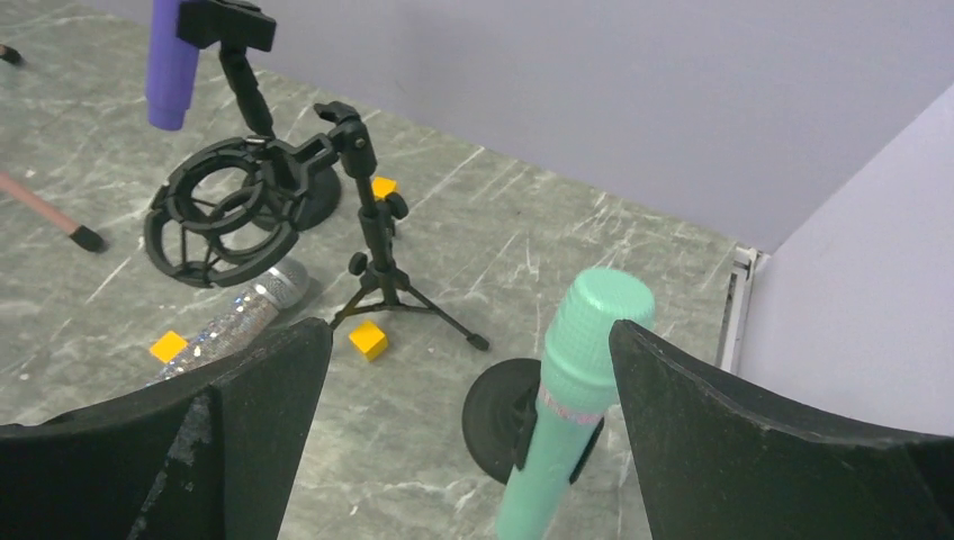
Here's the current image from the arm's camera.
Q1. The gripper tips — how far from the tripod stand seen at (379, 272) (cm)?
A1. 28 cm from the fingertips.

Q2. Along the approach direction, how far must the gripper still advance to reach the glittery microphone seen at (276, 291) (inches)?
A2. The glittery microphone seen at (276, 291) is 8 in ahead.

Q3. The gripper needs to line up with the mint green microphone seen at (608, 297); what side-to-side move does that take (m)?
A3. Roughly 0.06 m right.

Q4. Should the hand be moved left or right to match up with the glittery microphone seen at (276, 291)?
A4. Going by the photo, left.

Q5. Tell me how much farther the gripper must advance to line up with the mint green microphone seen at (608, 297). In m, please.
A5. The mint green microphone seen at (608, 297): 0.04 m.

